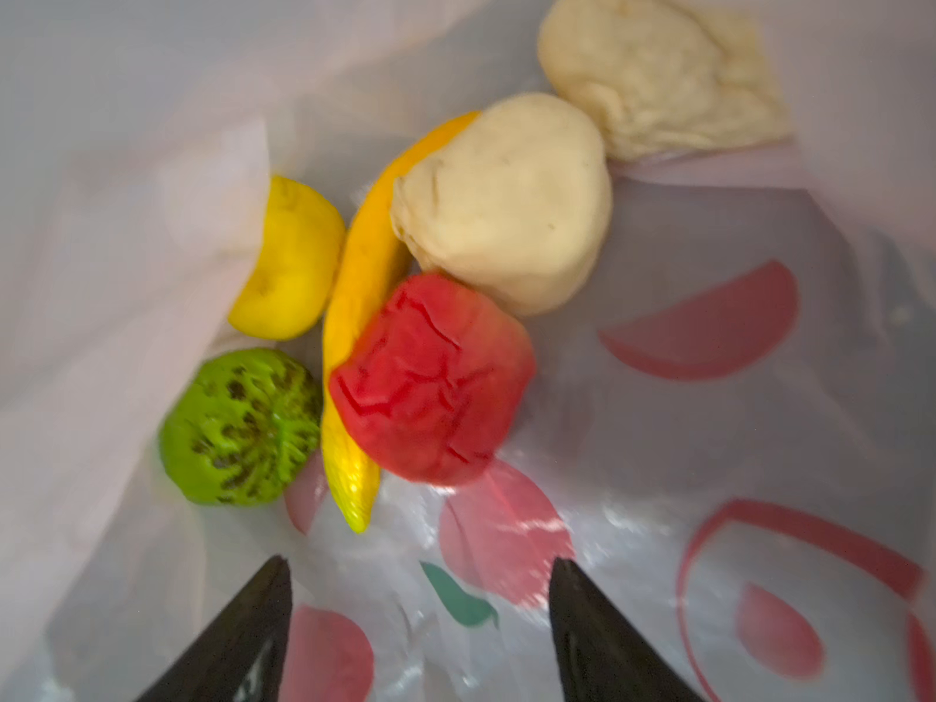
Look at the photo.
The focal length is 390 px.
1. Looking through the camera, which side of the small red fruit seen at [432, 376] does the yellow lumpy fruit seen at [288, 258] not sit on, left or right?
Right.
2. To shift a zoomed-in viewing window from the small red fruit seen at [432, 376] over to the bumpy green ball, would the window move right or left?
Left.
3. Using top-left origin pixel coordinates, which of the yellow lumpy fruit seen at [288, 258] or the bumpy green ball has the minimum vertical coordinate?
The yellow lumpy fruit.
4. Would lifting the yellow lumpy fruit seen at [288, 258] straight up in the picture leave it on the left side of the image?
Yes.
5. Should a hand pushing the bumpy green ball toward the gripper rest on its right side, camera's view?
No.
